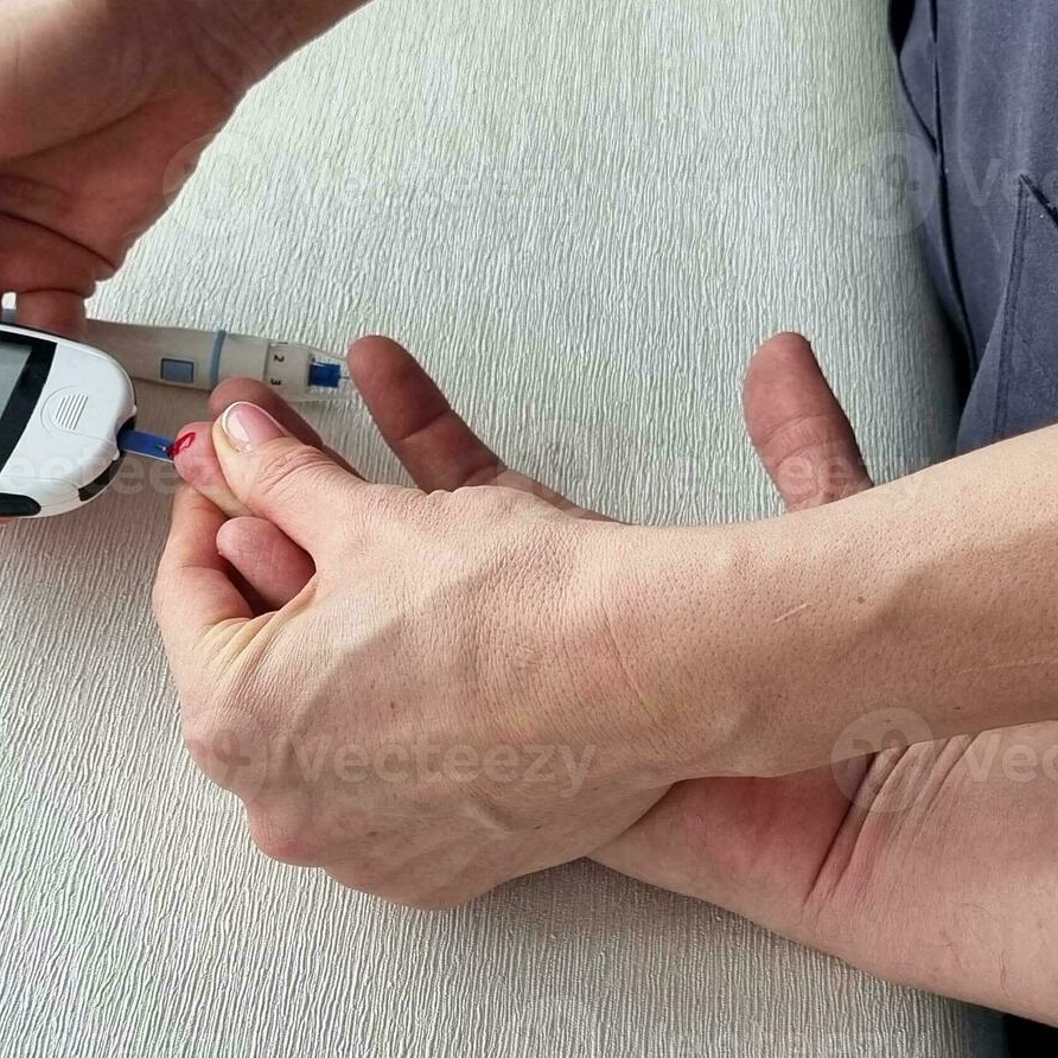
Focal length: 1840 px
Estimate depth: the lancing device at pixel (218, 357). (Unit: centimeters) Leave out the unit.

45.8

How wide is the lancing device at pixel (218, 357) where the fingers would close on it, in centimeters? Leave out the unit.

1.5

